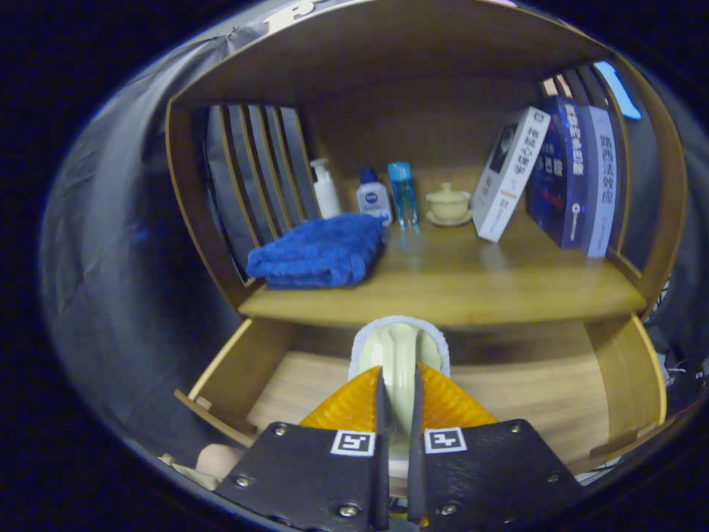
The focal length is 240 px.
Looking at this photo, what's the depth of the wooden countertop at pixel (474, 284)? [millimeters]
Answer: 241
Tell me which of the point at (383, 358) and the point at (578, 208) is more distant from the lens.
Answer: point at (578, 208)
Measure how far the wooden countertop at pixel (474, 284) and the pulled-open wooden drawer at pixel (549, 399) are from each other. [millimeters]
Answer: 192
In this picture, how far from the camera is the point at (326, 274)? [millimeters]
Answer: 303
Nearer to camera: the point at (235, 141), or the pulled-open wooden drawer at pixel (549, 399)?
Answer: pulled-open wooden drawer at pixel (549, 399)
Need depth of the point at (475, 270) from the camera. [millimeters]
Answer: 266
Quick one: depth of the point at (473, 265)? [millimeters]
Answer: 276
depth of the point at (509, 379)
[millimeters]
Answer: 220
